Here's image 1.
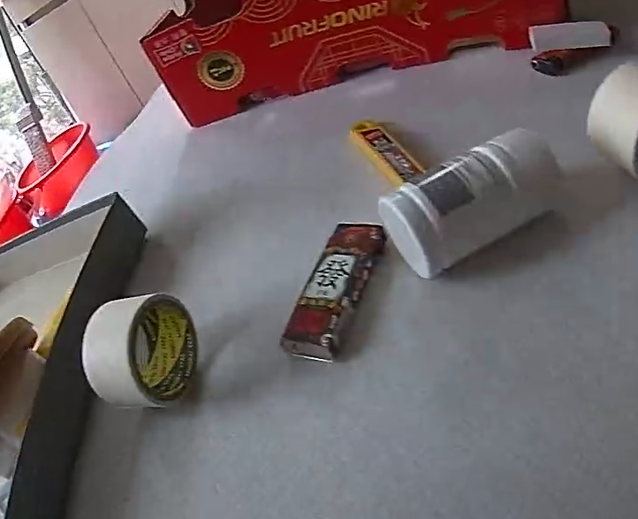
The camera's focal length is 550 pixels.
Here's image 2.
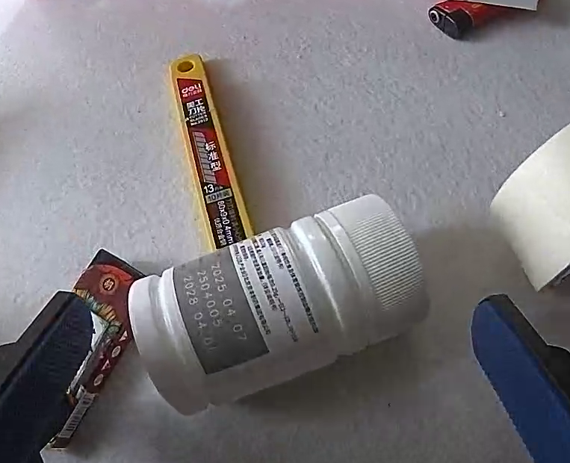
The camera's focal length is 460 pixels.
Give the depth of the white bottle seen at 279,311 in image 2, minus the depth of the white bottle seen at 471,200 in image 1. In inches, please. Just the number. -3.9
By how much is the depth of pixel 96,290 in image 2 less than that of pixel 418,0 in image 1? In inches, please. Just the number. 7.4
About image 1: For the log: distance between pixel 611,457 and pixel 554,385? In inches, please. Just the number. 1.3
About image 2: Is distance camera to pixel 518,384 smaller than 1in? No
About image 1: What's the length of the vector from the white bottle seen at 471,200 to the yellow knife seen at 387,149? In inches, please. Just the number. 3.8
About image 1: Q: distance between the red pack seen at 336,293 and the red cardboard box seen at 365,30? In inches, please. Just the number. 8.3
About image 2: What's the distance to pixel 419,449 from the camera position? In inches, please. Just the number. 4.7
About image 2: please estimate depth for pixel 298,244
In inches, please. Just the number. 4.3
